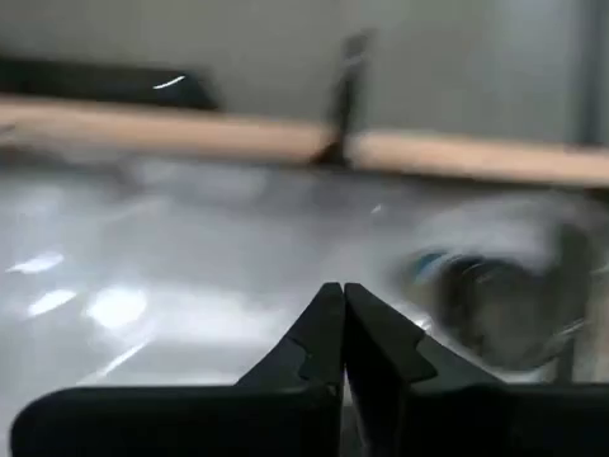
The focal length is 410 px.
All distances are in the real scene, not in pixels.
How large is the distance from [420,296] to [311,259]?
0.070 meters

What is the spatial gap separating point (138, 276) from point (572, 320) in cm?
26.7

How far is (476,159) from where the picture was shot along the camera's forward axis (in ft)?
0.803

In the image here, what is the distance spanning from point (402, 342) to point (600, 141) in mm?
260

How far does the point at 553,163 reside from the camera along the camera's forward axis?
245 mm

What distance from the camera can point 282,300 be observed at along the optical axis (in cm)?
25.5

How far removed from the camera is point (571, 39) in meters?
0.258

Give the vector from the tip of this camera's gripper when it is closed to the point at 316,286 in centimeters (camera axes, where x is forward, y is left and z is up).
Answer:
(14.6, 0.3, -1.7)

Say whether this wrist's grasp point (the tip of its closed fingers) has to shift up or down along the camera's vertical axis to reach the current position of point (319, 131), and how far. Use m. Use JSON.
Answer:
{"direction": "up", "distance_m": 0.077}

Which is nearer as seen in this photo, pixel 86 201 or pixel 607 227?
pixel 607 227

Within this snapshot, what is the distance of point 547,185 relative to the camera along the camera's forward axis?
0.243 m

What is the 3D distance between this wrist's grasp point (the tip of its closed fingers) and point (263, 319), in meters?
0.156

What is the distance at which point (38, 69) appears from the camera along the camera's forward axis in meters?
0.270

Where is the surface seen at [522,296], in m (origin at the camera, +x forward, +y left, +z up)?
(0.248, -0.132, -0.041)

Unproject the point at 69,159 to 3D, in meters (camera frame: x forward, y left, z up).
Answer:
(0.260, 0.150, 0.044)

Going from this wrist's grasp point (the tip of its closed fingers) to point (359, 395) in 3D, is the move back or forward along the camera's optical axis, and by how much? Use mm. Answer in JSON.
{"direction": "back", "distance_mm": 25}

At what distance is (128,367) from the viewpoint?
257 millimetres

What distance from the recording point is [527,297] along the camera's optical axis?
24.8 cm

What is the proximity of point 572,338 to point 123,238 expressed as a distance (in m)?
0.282

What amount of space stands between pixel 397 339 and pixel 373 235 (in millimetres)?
185

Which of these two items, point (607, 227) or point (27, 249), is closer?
point (607, 227)

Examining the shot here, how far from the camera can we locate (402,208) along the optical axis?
9.99 inches

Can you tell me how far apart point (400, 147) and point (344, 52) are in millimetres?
74

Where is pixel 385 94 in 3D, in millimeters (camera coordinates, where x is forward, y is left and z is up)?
(257, -50, 84)
